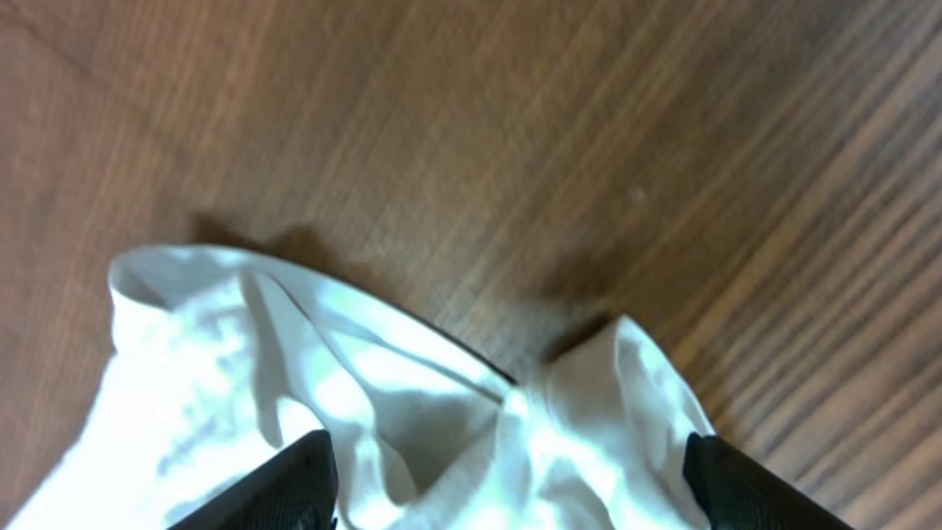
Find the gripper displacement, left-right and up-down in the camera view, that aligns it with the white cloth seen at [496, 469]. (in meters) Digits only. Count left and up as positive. [0.005, -0.016]
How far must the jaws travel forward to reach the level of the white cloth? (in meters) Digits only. 0.013
